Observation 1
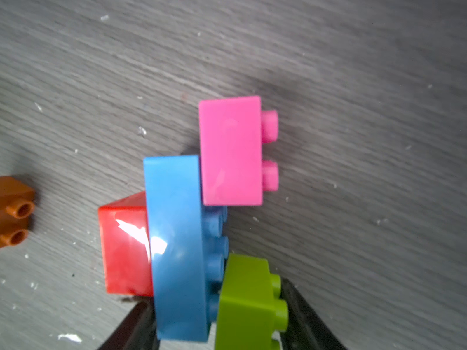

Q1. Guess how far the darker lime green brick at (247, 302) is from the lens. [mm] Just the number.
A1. 62

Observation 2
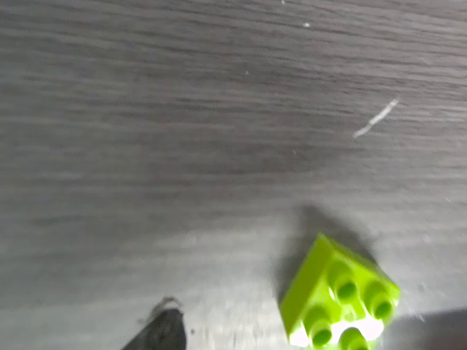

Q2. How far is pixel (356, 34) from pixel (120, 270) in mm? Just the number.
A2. 114

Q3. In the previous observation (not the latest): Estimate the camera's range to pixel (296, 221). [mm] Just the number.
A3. 91

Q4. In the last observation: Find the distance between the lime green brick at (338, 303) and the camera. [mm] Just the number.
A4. 118

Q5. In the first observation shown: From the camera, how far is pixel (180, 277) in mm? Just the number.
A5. 64

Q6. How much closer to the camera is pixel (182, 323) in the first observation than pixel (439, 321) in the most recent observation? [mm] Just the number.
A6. 82

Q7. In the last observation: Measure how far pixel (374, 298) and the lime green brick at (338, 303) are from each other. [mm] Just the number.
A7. 13

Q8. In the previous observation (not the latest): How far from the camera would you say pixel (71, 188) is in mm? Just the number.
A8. 106

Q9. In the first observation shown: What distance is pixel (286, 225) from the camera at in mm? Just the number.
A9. 92

